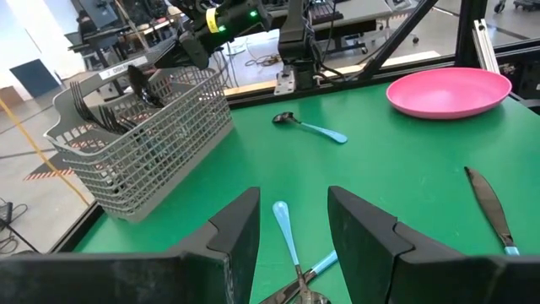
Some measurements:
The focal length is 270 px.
would 7 centimeters of forward travel leave the gripper short of the knife blade at pixel x=488, y=201 -> Yes
Based on this wrist cam shot, is the knife blade at pixel x=488, y=201 left of where the TCP is now? -> No
How far is the light blue handle at pixel x=280, y=207 from where the fingertips are? -> Around 27.4 centimeters
